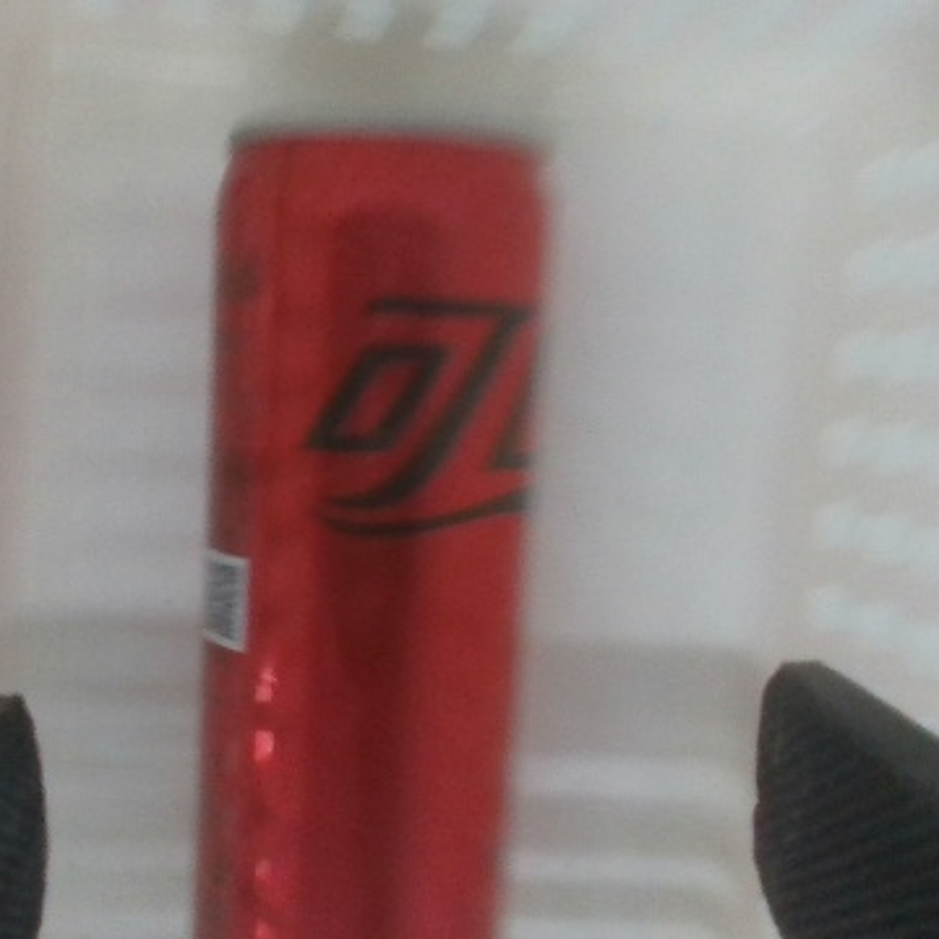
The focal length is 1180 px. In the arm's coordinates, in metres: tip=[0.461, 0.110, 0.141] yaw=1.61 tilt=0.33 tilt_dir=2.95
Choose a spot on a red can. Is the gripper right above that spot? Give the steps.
Red can: pixel (371, 522)
Where the gripper would land: (366, 658)
Error right in the image ≈ 0.002 m
Error up in the image ≈ 0.020 m
Image right, in the arm's axes = (cos(yaw), sin(yaw)) = (cos(1.61), sin(1.61)) = (-0.039, 0.999)
Image up, in the arm's axes = (-sin(yaw), cos(yaw)) = (-0.999, -0.039)
Move = error right × image right + error up × image up = 0.002 × (-0.039, 0.999) + 0.020 × (-0.999, -0.039) = (-0.020, 0.001) m
New position = tip + move = (0.461, 0.110) + (-0.020, 0.001) = (0.441, 0.111) m
Distance to move = √((-0.020)² + 0.001²) = 0.02002 m
Lined up (within 0.02 m)? 0.02002 ≥ 0.02, so no
